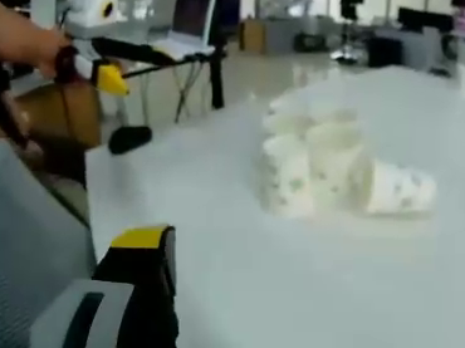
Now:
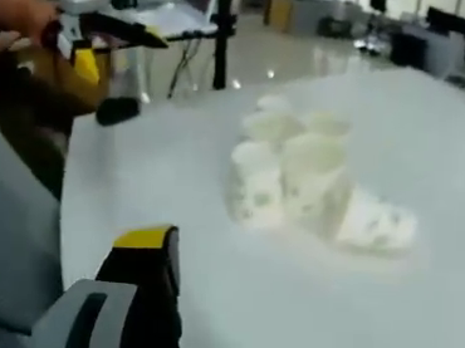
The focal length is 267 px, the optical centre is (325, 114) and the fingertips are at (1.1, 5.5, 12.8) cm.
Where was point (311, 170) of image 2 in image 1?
[336, 149]
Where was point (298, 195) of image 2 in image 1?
[325, 178]
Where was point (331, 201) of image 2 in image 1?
[353, 182]
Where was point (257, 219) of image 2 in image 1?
[292, 204]
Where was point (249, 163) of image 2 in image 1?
[280, 153]
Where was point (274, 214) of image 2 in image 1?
[306, 198]
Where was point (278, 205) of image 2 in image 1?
[309, 189]
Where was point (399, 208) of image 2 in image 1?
[418, 171]
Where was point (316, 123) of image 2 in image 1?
[326, 115]
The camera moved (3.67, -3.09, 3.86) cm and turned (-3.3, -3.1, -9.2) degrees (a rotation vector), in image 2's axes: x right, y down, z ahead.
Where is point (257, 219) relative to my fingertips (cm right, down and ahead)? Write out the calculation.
Same point in image 1: (292, 204)
Lens distortion: too large to triangulate
Depth by eye ≈ 27.6 cm
Right of the camera ≈ -7.7 cm
Down from the camera ≈ 11.8 cm
Offset = (right, down, depth) - fingertips = (-7.7, 11.8, 27.6) - (1.1, 5.5, 12.8) = (-8.8, 6.3, 14.8) cm
Is that point where the fingertips would close? no
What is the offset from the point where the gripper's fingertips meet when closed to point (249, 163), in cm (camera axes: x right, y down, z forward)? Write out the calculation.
Same point in image 1: (280, 153)
Lens distortion: small
Corrected for the turn = (280, 153) rotated by (3.3, 3.1, 9.2) degrees = (291, 131)
Shift in x = 291 - 249 = 42 px
Pixels from centre = 291 - 325 = -34 px
Depth = (focal length × move right - pixels from centre × move ahead) / shift = (267 × 3.67 - (-34) × 3.86) / 42 = (979.89 - (-131.24)) / 42 = 1111.13 / 42 = 26.5 cm
Right of the camera ≈ -7.9 cm
Down from the camera ≈ 5.1 cm
Offset = (right, down, depth) - fingertips = (-7.9, 5.1, 26.5) - (1.1, 5.5, 12.8) = (-9.0, -0.4, 13.7) cm
Is that point where the fingertips would close? no
